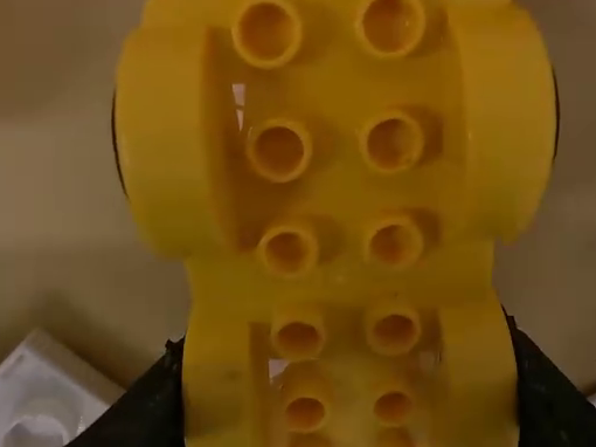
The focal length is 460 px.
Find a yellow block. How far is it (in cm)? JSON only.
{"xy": [335, 132], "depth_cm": 6.3}
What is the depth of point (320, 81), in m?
0.061
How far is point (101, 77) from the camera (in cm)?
8.6
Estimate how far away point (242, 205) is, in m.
0.067
